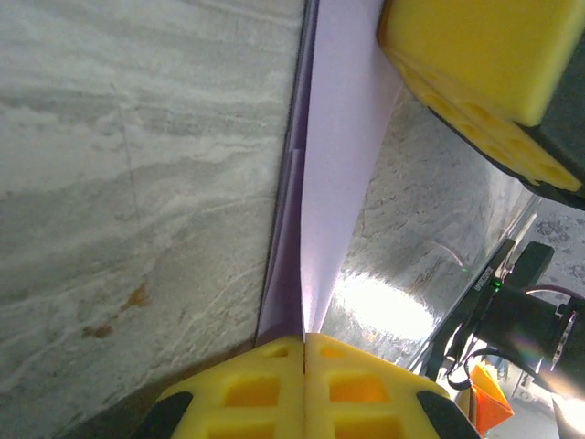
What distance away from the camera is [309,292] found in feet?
0.336

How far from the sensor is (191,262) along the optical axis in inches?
2.66

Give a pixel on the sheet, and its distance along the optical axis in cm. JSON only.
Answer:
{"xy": [337, 164], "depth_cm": 9.1}

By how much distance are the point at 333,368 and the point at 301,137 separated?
48 mm

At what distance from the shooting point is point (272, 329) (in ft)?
0.315

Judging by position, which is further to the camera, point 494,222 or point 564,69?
point 494,222

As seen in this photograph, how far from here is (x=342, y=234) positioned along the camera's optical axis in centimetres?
10.7

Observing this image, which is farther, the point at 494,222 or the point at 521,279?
the point at 521,279

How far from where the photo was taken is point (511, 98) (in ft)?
0.220

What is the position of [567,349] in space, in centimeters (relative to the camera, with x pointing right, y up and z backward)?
(22.2, -10.6, -29.1)

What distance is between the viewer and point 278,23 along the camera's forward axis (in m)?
0.063

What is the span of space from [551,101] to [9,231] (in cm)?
8.8

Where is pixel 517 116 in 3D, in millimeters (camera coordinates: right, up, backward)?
(42, 20, -68)

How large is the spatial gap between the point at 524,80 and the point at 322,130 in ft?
0.131

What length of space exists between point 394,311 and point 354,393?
113mm

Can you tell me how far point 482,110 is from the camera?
0.257ft

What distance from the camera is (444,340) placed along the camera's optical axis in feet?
0.965
